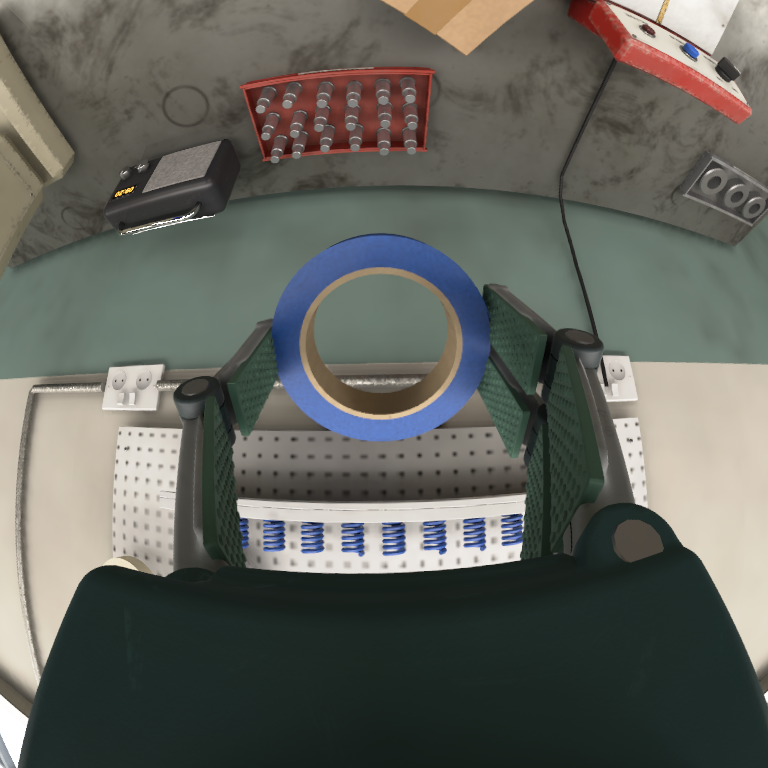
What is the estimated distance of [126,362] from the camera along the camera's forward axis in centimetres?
55.7

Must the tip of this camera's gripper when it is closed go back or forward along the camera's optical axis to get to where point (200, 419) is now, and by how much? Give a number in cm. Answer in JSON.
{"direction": "back", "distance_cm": 6.9}

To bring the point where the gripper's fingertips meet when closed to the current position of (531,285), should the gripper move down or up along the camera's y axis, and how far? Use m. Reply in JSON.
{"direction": "up", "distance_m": 0.166}

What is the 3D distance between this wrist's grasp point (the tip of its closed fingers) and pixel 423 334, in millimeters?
401

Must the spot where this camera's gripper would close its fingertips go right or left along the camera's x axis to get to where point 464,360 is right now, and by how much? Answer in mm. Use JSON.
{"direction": "right", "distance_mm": 43}

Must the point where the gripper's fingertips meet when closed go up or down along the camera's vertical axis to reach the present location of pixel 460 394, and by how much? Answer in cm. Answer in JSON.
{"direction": "down", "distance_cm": 2.2}

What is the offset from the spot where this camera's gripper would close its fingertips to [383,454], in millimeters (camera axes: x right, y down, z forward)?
(0, 114, 308)

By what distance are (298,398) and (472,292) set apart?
0.346 ft

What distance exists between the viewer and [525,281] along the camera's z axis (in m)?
0.600

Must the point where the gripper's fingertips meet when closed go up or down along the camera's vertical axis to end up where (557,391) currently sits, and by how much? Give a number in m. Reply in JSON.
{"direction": "down", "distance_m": 0.019}

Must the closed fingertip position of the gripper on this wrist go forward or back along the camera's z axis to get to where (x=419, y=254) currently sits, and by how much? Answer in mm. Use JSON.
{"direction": "back", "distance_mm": 22}

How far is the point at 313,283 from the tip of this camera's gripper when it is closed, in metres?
0.047

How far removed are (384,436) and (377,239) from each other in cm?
10.7

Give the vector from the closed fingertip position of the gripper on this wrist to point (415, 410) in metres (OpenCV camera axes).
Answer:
(0.018, 0.031, 0.016)

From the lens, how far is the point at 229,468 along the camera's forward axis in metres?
0.111

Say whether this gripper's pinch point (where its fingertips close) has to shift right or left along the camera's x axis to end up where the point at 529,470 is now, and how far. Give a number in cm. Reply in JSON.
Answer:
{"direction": "right", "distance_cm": 6.2}

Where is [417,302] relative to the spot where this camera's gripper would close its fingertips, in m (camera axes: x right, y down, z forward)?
(0.058, -0.122, 0.409)

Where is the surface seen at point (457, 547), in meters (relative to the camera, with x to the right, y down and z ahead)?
(0.101, 0.224, 0.441)

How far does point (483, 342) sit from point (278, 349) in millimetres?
104

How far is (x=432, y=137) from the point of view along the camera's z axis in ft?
1.773
